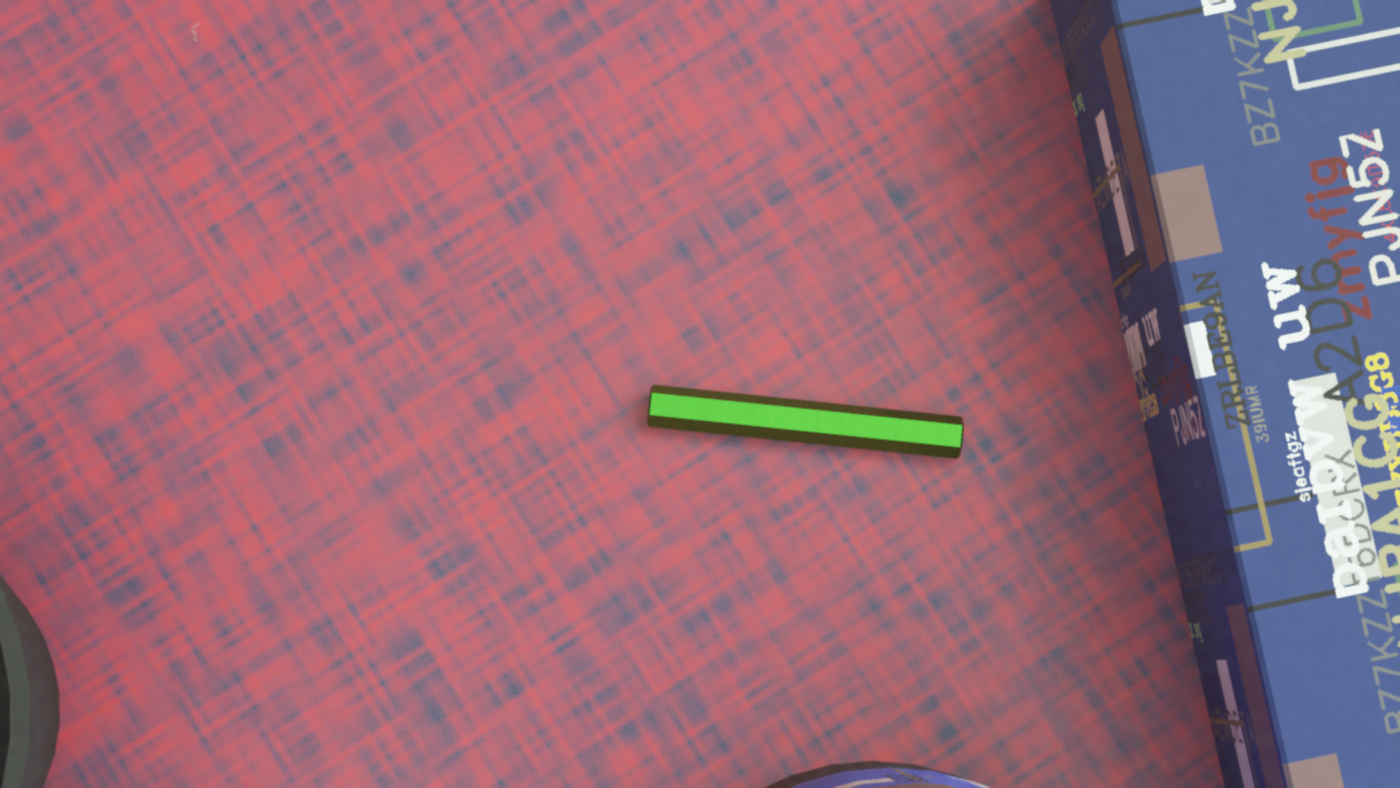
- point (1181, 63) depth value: 46.5 centimetres
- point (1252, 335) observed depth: 46.1 centimetres
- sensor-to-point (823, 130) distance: 52.3 centimetres
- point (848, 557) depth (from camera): 51.5 centimetres
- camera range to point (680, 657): 51.3 centimetres
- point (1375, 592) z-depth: 45.7 centimetres
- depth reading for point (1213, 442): 45.9 centimetres
